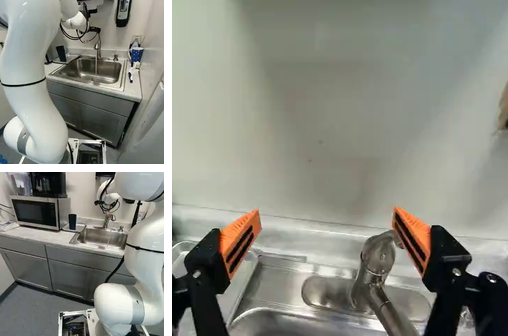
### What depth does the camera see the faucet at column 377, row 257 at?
23.3 cm

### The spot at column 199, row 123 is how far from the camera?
26.2 cm

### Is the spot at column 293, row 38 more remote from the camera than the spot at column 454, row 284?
yep

